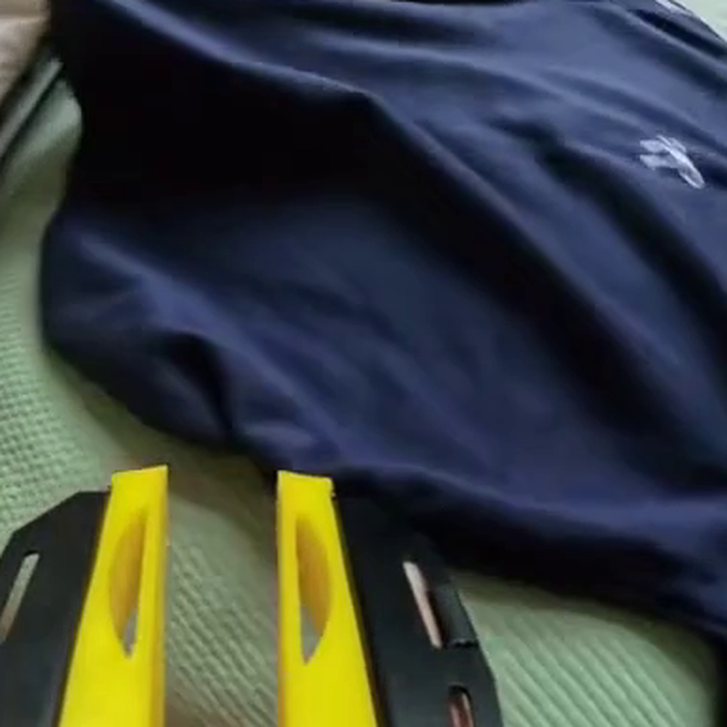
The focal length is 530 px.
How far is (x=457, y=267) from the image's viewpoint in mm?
278

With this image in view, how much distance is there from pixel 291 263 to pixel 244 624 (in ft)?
0.598

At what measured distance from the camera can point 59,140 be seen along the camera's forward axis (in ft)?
1.101

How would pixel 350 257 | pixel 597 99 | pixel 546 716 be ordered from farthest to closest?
pixel 597 99, pixel 350 257, pixel 546 716

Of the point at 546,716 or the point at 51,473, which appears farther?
the point at 51,473

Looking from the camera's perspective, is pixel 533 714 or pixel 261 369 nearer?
pixel 533 714

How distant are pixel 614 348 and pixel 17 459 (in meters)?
0.313

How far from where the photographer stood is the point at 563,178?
0.311m

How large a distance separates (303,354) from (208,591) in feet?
0.394

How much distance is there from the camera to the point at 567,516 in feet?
0.713

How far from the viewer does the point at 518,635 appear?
19.8cm

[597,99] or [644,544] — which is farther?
[597,99]

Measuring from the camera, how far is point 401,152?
0.308m

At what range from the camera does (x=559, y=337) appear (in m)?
0.259

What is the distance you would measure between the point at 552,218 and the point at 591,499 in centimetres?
15.5

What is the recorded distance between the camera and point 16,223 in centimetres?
30.5

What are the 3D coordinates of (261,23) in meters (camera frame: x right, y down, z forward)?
(-0.065, -0.275, 0.383)

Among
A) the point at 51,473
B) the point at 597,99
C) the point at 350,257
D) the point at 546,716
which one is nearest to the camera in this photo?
the point at 546,716

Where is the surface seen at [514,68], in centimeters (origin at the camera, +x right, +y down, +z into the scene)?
(11.9, -22.0, 37.1)

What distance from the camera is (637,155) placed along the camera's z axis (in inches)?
12.82

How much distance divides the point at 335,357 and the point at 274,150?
145 millimetres

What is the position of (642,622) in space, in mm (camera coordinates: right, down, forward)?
(129, 103, 201)

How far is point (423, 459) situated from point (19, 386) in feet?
0.731
